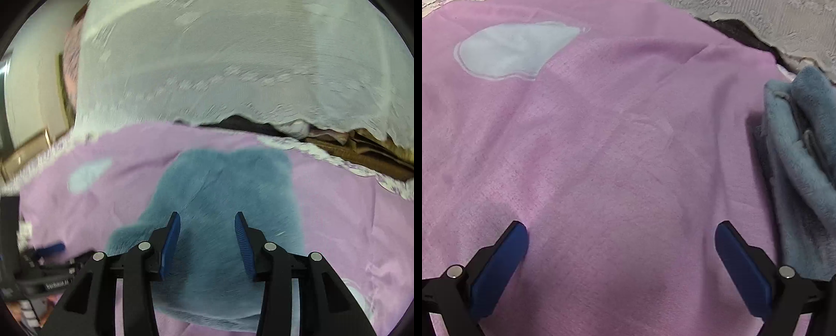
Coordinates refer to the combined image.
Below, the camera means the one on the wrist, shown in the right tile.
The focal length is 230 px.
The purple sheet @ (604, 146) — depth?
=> 15.4 centimeters
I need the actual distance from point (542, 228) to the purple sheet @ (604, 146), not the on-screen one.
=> 6.8 centimeters
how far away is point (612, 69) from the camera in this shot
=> 20.5 centimeters
